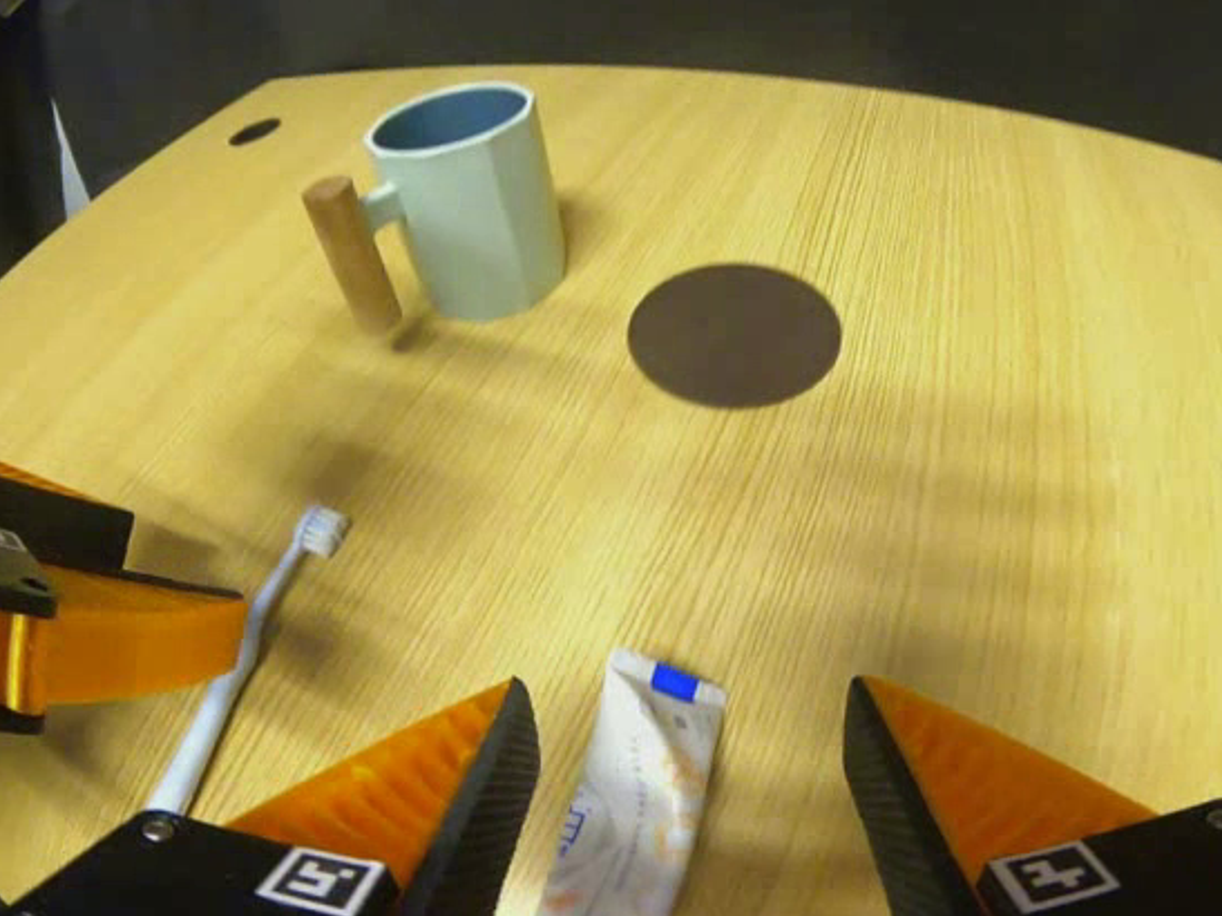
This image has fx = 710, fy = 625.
Ranking the white toothpaste tube and the dark coaster at (736, 329) by distance from the camera, which comes out farther? The dark coaster
Measure the width of the dark coaster at (736, 329) from the image. 91 mm
What's the z-distance of the toothbrush from the camera? 237 mm
From the camera, how far is the cup? 292 mm
